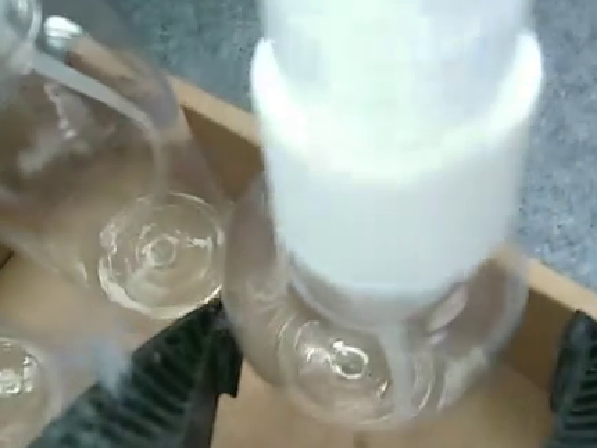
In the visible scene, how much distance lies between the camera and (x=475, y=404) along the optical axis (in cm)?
15.8

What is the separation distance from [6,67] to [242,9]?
13.4 cm

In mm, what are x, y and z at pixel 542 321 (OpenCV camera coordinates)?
(52, 21, 134)

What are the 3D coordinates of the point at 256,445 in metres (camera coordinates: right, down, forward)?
(-0.010, 0.055, 0.158)

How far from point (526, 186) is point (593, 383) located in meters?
0.085

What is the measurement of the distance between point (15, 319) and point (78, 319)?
1.7 cm

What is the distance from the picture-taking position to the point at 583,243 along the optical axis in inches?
6.73

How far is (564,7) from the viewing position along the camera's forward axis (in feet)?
0.644

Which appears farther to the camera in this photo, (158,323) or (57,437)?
(158,323)

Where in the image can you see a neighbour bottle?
[149, 221]

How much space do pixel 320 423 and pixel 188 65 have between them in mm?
115

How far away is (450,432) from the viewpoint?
15.6 cm

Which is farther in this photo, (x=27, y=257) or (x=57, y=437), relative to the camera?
(x=27, y=257)

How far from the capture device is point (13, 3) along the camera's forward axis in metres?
0.076

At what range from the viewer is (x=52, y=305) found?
6.80 inches

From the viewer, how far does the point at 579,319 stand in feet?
0.384

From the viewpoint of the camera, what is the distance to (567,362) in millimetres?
112

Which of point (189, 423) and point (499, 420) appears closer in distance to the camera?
point (189, 423)
